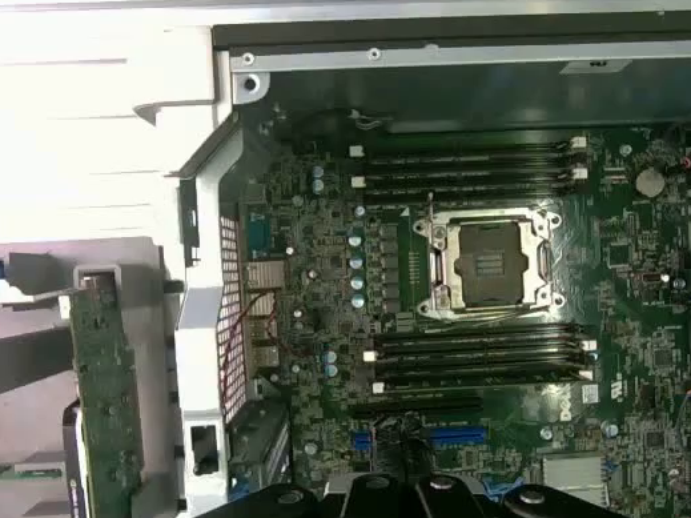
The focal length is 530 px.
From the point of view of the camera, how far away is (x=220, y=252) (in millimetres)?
226

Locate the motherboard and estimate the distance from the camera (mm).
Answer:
(617, 293), 354 mm

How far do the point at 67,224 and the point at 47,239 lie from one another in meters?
0.018

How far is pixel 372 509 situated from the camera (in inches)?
3.71

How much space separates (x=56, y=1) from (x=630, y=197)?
16.71 inches

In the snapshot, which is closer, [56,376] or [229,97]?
[229,97]

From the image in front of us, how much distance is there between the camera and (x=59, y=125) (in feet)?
1.264

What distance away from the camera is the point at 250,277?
1.087 ft

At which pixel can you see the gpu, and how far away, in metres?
[108,398], 0.322 metres

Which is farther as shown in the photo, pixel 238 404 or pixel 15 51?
pixel 15 51

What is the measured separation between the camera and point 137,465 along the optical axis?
0.354 metres

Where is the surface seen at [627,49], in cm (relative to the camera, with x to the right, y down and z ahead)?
(11.4, -8.5, 20.9)

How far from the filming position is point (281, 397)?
35.8cm

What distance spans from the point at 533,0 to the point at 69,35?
0.328m

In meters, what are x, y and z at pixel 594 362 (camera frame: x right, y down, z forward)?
(0.174, 0.072, 0.352)

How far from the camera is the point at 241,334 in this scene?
0.322m

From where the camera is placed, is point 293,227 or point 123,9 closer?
point 293,227

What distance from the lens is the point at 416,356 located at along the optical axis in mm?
354

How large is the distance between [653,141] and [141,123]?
359 millimetres
